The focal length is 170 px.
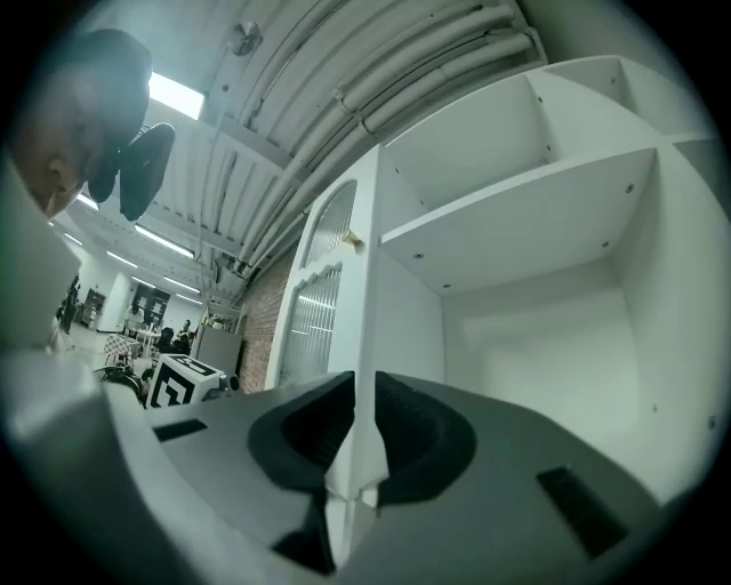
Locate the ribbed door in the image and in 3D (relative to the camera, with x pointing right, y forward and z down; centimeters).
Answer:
(305, 320), at (-11.0, 30.3, 5.4)

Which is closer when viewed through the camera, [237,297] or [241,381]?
[241,381]

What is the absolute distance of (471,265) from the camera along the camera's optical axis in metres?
0.25

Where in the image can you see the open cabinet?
(537, 333)

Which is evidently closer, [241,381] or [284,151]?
[284,151]

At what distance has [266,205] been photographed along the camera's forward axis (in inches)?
47.38

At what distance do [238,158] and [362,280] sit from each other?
6.188ft

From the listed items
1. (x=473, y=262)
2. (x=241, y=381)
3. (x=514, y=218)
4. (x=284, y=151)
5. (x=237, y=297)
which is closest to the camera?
(x=514, y=218)

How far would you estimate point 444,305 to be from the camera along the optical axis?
361mm

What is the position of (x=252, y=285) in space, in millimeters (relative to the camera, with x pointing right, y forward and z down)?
(-1981, 2724, -103)

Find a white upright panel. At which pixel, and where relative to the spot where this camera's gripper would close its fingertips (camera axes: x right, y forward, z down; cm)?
(400,307), offset (5.7, 13.8, -2.9)

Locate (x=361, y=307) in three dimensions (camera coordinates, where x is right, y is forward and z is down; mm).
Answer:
(-4, 191, 19)

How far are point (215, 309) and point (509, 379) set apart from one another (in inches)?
121.14

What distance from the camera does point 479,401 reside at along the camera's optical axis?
0.06 metres

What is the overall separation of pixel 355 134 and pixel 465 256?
95.1cm

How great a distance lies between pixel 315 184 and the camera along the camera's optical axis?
41.07 inches

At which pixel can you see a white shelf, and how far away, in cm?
(515, 210), 14.3 cm

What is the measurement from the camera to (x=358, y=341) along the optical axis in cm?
17.8

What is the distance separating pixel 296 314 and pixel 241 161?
177.8 cm

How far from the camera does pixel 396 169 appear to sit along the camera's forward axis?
14.90 inches

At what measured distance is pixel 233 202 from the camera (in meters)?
1.60
